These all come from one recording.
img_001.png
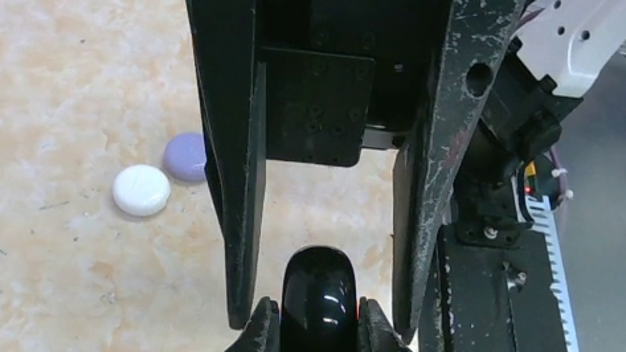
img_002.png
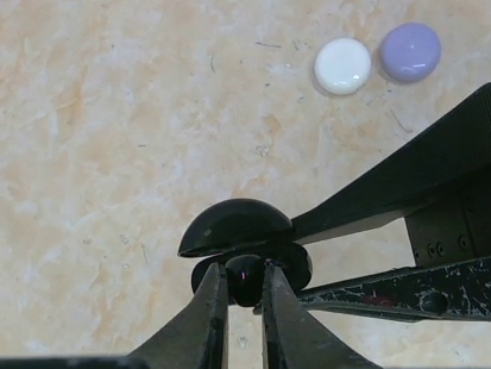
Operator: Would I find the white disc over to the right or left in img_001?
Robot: Left.
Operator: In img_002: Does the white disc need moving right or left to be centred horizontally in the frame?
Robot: Left.
